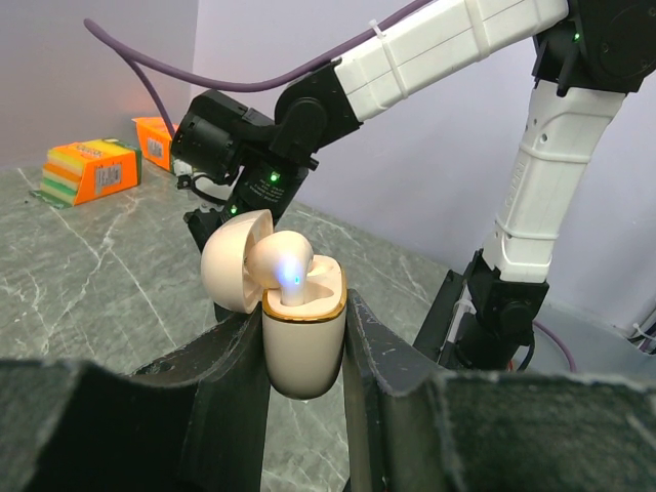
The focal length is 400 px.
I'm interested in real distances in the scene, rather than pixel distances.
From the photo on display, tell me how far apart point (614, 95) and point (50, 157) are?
723mm

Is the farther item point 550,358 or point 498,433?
point 550,358

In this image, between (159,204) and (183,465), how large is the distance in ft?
2.253

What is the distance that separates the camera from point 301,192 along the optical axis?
87.8 centimetres

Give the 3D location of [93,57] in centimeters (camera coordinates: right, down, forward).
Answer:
(-41.5, -34.0, 70.7)

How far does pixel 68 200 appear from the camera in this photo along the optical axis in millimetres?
613

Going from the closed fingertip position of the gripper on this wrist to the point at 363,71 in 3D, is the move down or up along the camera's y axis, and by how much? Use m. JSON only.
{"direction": "up", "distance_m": 0.161}

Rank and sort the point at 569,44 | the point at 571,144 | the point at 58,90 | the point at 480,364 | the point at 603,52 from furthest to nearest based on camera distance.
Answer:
1. the point at 58,90
2. the point at 480,364
3. the point at 571,144
4. the point at 569,44
5. the point at 603,52

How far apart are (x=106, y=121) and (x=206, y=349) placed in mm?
850

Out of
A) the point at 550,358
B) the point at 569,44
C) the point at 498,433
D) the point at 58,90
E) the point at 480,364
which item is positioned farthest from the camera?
the point at 58,90

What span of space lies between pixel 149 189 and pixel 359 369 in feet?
2.419

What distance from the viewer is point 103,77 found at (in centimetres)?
73.7

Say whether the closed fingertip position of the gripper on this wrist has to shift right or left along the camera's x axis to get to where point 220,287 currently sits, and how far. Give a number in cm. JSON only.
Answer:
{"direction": "left", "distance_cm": 2.0}

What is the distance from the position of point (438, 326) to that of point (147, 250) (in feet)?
1.414

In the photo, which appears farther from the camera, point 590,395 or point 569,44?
point 569,44

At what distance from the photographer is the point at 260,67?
32.26 inches

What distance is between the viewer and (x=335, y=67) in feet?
1.058

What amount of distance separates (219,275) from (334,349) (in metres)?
0.035

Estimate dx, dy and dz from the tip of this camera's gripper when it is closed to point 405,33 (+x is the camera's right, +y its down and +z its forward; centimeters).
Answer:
(6.8, -18.7, 16.4)

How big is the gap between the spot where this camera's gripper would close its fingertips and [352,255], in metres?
0.549

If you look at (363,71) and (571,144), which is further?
(571,144)

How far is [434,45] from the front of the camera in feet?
1.041

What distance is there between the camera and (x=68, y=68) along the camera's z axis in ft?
2.233

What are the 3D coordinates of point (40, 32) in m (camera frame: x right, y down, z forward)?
(-0.449, -0.339, 0.623)

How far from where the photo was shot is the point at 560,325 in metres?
0.652

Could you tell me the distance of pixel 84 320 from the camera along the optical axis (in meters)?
0.429

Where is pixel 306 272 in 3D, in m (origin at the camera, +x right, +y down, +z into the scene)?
(-0.005, 0.006, 0.105)
